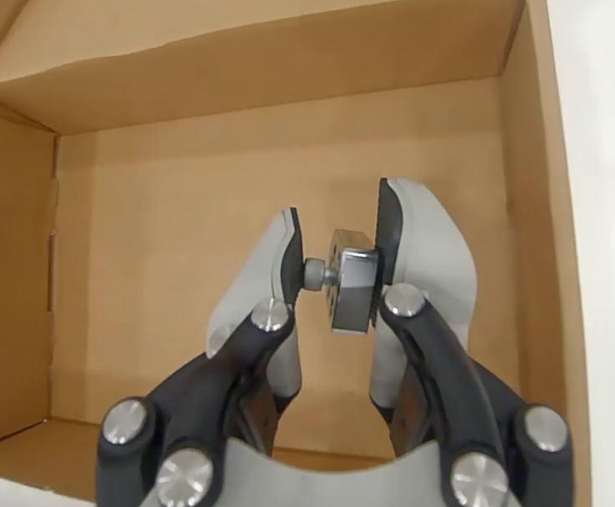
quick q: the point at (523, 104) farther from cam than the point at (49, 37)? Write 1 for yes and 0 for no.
0
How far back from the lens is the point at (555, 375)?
About 14.1 cm.
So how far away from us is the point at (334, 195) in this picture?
About 22.5 cm.
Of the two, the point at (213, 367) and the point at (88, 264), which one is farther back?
The point at (88, 264).
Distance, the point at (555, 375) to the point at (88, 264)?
About 27.4 cm.
